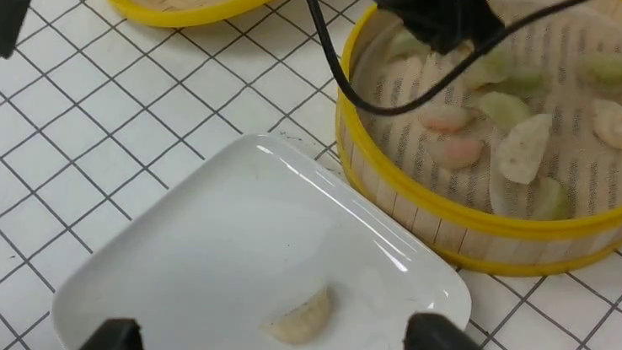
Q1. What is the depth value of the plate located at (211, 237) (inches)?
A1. About 23.5 in

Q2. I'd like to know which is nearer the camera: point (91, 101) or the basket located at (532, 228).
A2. The basket located at (532, 228)

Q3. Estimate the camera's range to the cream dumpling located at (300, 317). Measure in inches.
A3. About 21.8 in

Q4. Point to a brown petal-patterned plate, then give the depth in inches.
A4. I can't find the brown petal-patterned plate in this picture.

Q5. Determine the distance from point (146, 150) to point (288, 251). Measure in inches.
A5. About 6.2 in

